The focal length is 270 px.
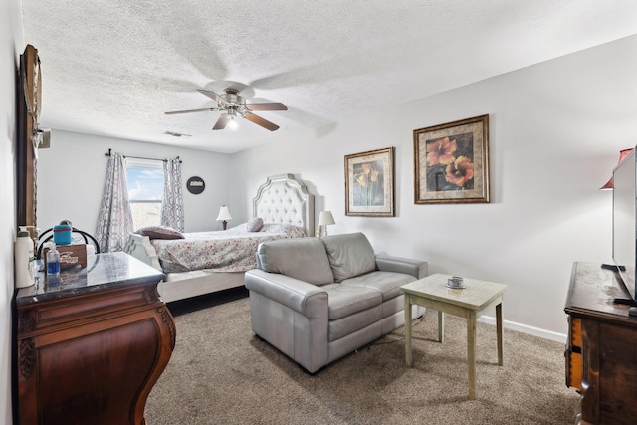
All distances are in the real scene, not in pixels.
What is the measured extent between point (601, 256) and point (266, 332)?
2785mm

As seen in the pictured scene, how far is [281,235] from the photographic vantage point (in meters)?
4.21

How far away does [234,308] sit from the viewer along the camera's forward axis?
10.9 feet

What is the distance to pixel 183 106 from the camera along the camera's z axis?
3.35m

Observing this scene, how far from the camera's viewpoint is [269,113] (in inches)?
145

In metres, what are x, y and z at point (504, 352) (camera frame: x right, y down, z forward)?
(1.50, 1.13, 2.22)

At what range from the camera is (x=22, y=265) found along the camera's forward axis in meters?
1.09

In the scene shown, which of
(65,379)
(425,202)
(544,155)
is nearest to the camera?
(65,379)

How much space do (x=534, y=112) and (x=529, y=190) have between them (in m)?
0.69

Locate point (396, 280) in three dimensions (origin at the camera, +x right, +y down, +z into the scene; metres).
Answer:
(0.74, 0.64, 2.62)

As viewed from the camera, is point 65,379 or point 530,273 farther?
point 530,273

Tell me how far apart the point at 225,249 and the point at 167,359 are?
8.00 feet

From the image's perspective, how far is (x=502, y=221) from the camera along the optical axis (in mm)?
2645

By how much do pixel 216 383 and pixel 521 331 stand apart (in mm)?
2670

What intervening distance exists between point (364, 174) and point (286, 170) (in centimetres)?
174

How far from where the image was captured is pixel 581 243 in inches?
89.0

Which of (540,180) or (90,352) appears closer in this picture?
(90,352)

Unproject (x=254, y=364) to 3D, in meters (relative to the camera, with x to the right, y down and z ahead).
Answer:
(-0.49, 1.17, 2.10)

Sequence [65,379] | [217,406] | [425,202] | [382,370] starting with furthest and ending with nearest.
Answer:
1. [425,202]
2. [382,370]
3. [217,406]
4. [65,379]

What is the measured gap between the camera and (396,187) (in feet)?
11.3

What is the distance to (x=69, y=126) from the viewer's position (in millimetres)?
4047

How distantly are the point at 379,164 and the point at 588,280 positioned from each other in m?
2.42

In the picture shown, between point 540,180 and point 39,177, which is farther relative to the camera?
point 39,177
